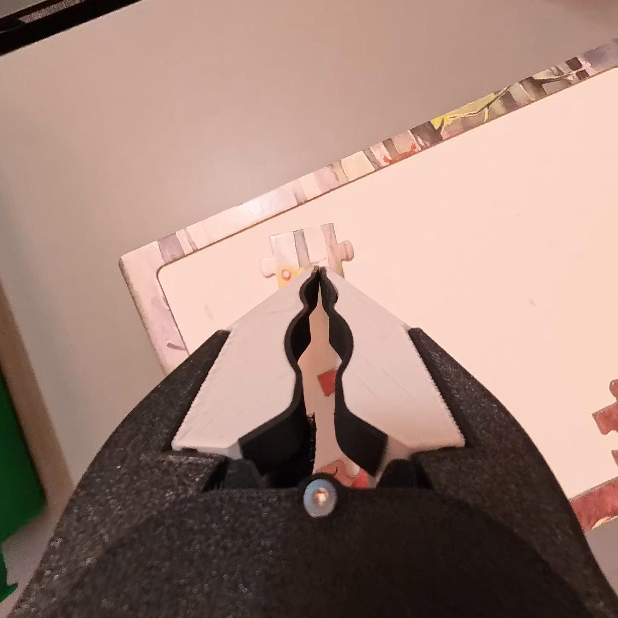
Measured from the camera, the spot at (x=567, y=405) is 0.146 m away.
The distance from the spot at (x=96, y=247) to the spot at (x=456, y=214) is 0.188 m.
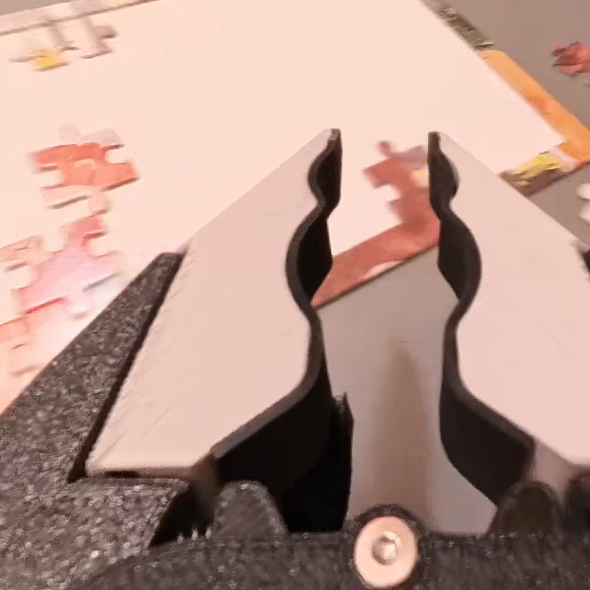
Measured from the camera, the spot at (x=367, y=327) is 0.206 m away.
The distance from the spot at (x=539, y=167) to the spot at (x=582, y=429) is 0.206 m.
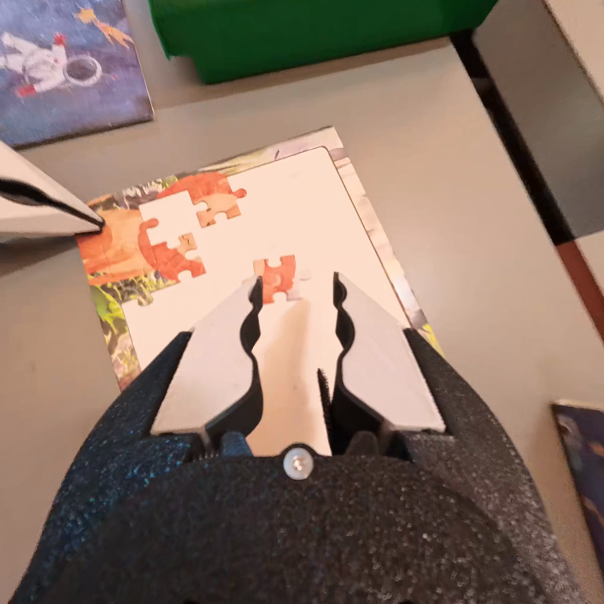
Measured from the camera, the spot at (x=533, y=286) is 0.198 m away.
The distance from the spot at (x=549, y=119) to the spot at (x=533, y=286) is 0.159 m.
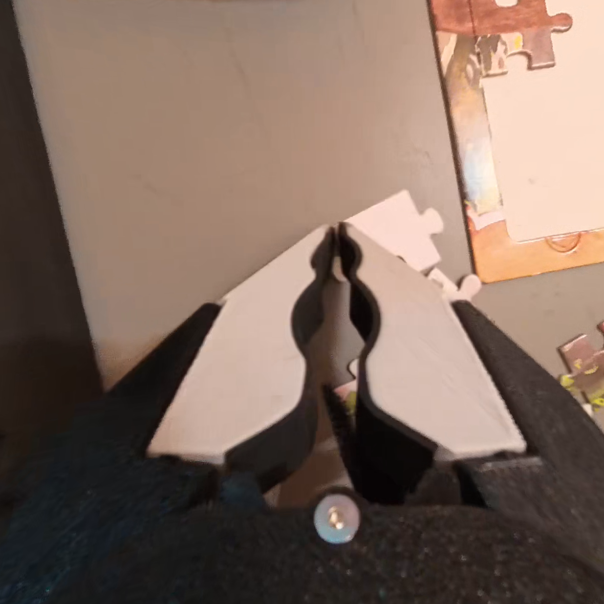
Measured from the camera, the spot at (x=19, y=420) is 0.144 m away.
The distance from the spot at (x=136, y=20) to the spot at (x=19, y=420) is 0.149 m.
